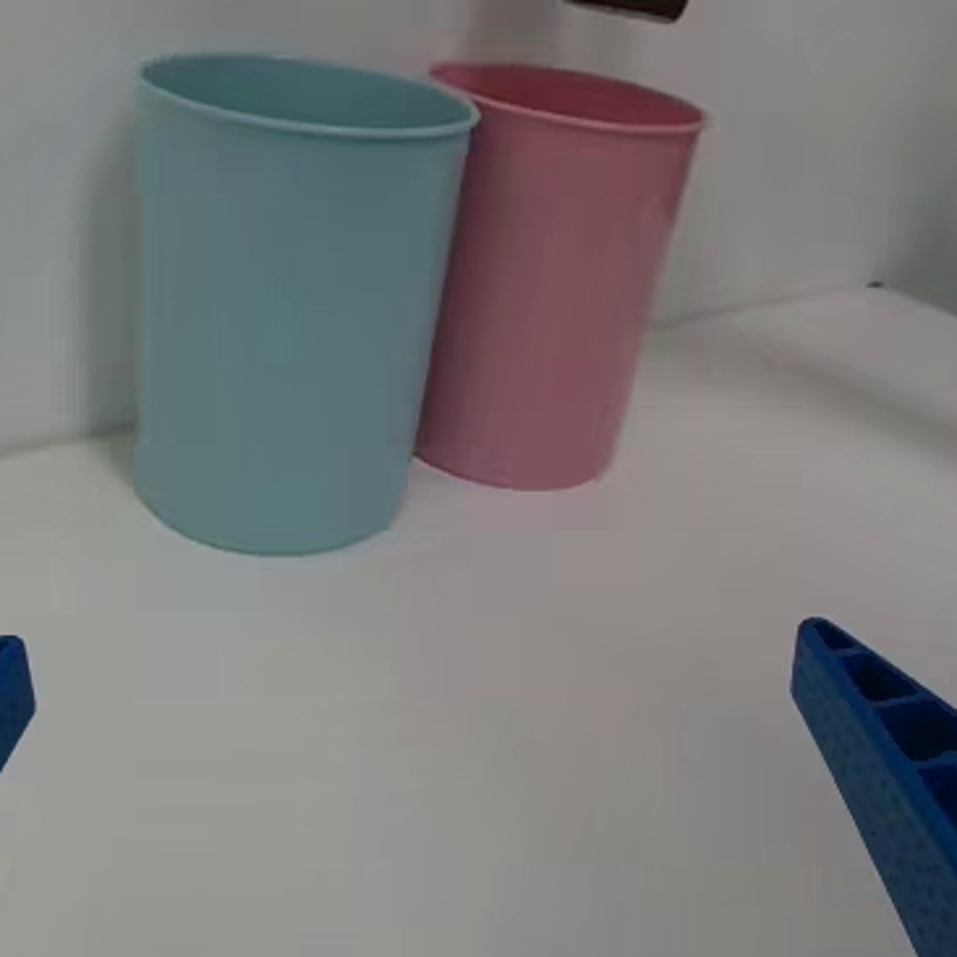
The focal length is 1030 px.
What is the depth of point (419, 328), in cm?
48.3
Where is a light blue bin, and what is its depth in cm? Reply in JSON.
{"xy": [294, 262], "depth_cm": 42.9}
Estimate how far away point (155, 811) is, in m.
0.35
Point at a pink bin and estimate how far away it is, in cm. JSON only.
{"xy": [563, 226], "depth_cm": 51.3}
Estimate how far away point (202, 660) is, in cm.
41.7
